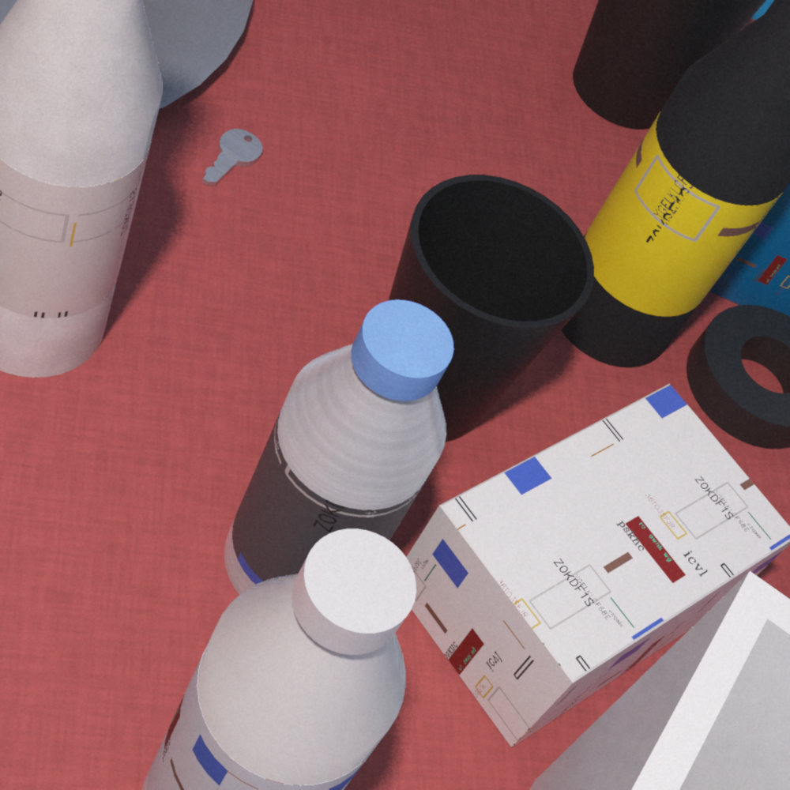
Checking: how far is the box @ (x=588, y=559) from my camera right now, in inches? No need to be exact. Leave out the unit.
22
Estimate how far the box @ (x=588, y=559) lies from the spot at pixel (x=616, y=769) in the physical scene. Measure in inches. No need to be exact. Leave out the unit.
5
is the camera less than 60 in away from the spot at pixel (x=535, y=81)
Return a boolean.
True
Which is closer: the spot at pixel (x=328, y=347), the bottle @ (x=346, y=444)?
bottle @ (x=346, y=444)
